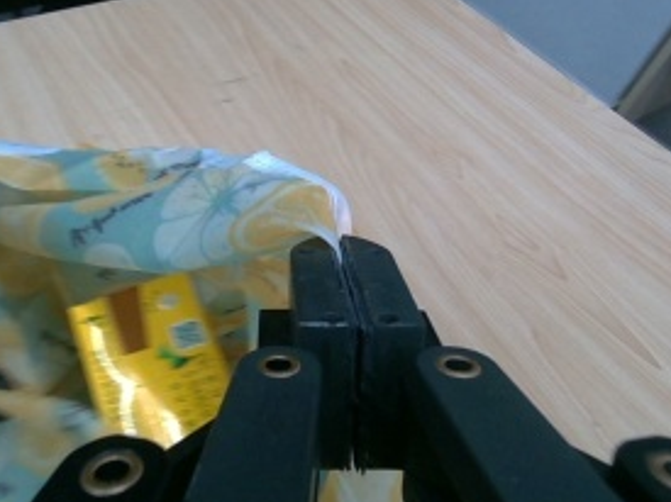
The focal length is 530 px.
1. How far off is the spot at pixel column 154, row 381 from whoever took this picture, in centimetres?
Its depth is about 15.8 centimetres.
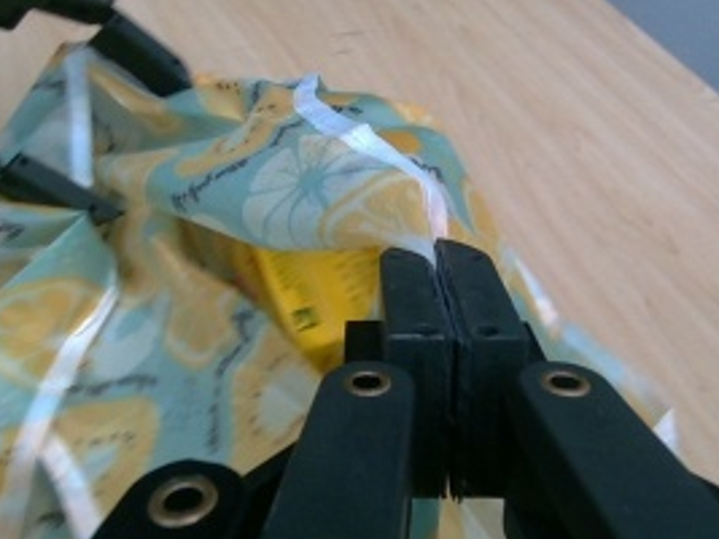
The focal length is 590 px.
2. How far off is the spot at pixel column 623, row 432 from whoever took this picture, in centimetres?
Its depth is about 6.1 centimetres.
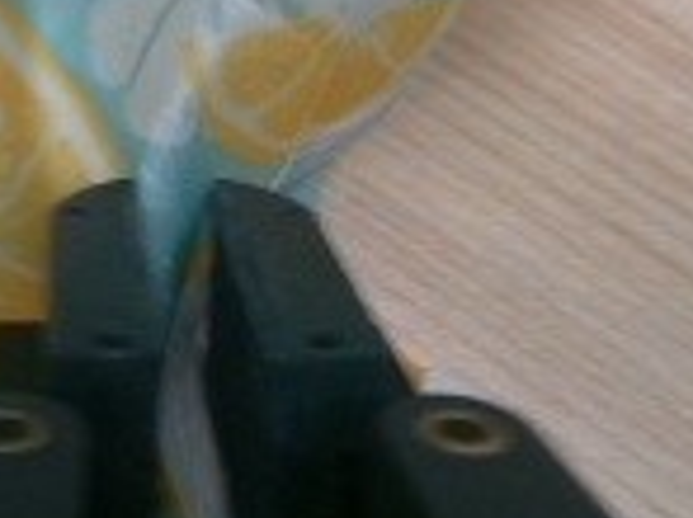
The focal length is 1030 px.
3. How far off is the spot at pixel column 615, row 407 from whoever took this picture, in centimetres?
Its depth is about 12.5 centimetres.
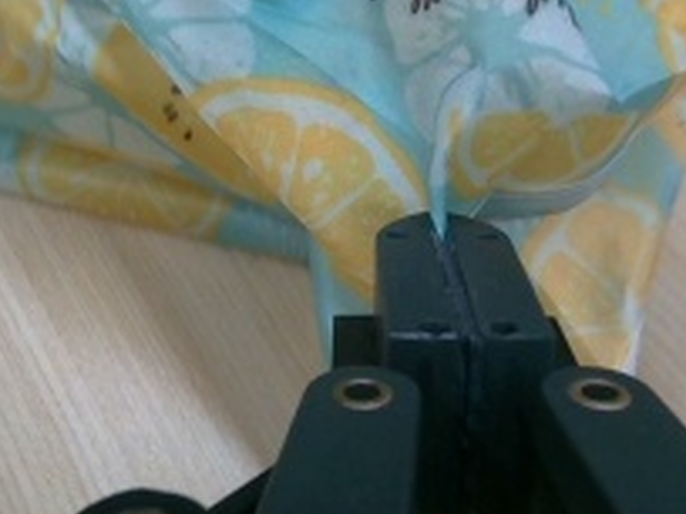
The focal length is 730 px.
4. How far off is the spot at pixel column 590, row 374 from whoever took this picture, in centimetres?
Its depth is about 7.3 centimetres.
